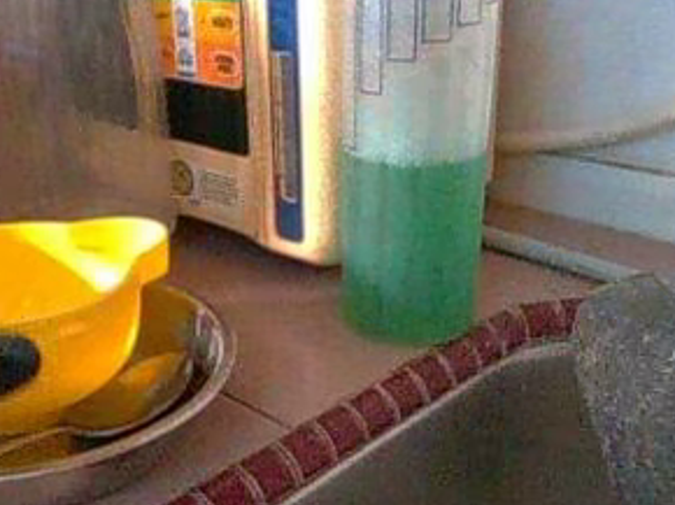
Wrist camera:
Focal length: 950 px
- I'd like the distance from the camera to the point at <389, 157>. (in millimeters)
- 381 millimeters
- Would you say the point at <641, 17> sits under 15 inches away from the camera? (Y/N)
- N
